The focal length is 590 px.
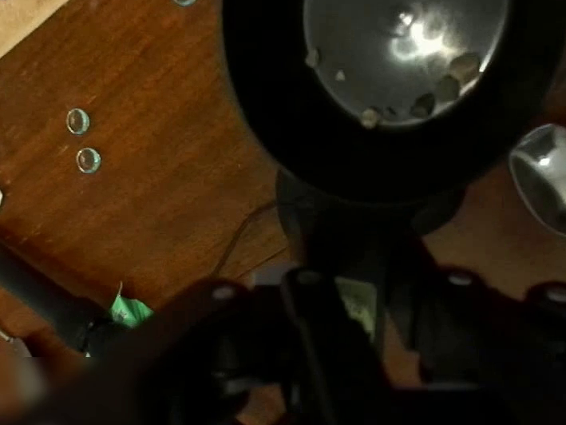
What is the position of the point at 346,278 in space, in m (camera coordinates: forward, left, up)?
(0.149, -0.016, -0.016)

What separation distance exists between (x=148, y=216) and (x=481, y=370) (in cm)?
34.2

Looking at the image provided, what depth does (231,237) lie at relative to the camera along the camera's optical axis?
39.0cm

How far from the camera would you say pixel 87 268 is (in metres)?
0.444

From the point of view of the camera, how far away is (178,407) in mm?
103

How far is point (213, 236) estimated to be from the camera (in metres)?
0.395

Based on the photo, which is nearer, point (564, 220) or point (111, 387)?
point (111, 387)

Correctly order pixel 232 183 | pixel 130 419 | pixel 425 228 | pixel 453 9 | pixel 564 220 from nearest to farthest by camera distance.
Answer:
1. pixel 130 419
2. pixel 453 9
3. pixel 564 220
4. pixel 425 228
5. pixel 232 183

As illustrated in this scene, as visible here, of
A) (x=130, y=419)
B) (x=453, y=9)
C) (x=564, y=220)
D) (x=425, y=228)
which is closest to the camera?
(x=130, y=419)

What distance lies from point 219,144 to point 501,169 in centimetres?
17.1

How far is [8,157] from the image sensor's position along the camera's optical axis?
0.458 metres

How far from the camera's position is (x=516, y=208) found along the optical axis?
325 mm

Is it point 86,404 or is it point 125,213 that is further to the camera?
point 125,213

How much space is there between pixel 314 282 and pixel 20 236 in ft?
1.333

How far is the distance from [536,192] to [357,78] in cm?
16.1

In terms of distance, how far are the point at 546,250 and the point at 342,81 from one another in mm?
194

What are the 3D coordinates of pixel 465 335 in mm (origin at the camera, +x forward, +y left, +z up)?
(105, -31, -21)

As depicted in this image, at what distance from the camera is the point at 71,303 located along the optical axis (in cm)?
40.7

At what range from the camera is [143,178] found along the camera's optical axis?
1.347ft

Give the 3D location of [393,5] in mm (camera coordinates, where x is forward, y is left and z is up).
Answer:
(172, -32, 61)

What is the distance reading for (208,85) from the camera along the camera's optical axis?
38.0cm

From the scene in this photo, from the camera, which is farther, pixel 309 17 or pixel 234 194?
pixel 234 194

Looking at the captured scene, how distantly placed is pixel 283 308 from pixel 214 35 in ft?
0.945
